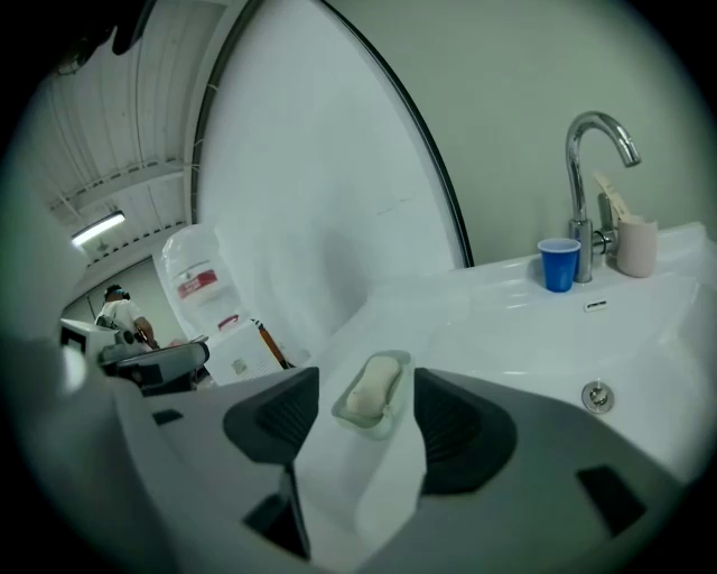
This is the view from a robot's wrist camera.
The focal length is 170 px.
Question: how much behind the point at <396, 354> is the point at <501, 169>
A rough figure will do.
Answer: 76 mm

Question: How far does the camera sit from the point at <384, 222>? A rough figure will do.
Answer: 422 mm

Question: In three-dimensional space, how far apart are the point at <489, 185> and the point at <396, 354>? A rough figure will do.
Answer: 477 mm

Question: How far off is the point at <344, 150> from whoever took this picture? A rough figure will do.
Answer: 395 mm

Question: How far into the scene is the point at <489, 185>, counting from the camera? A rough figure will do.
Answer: 345 mm

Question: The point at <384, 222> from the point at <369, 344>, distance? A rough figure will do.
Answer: 302 mm

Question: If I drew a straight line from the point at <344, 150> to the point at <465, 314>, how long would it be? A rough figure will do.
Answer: 501 mm

